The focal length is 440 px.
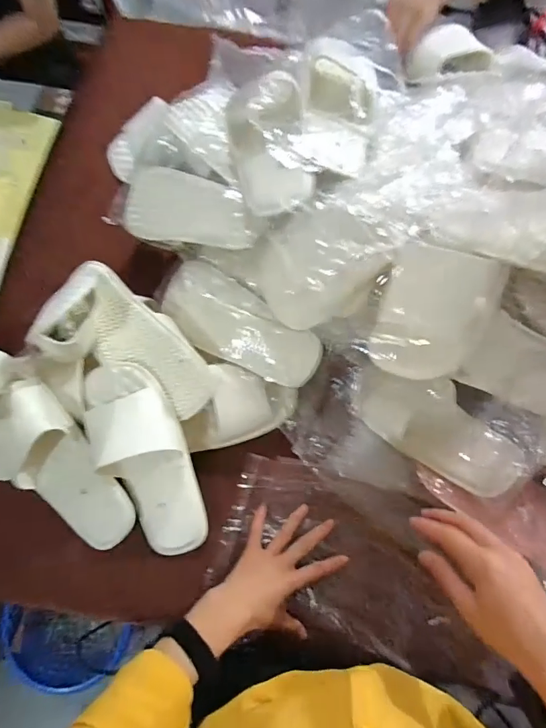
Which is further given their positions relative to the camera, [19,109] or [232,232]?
[19,109]

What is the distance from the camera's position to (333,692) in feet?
1.146

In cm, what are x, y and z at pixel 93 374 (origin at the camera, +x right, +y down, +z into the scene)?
(-23.2, 1.9, 56.4)

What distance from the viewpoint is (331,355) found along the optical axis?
56.6 cm

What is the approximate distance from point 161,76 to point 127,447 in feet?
2.479

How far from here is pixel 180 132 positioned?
0.646 meters

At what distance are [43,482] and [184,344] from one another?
254mm

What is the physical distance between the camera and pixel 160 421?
53.9 cm

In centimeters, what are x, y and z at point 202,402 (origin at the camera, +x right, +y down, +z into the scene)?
(-8.9, 5.4, 54.2)

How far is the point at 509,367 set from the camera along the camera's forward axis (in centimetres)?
54.1

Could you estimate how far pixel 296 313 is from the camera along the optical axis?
54.5cm

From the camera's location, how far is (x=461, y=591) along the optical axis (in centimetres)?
34.6

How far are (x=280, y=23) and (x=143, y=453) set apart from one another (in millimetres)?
1100

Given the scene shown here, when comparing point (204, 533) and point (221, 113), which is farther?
point (221, 113)

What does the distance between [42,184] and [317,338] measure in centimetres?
57.5

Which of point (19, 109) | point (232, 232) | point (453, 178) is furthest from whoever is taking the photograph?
point (19, 109)

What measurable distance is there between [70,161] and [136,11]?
0.616 meters

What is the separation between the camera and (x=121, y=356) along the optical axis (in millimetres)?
561

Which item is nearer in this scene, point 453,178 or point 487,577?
point 487,577

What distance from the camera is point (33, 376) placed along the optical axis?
0.561 meters

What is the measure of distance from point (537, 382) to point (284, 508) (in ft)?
1.110

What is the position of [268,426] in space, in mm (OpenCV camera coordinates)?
(-7, 90, 582)

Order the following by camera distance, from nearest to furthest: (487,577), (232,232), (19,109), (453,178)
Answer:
(487,577)
(453,178)
(232,232)
(19,109)
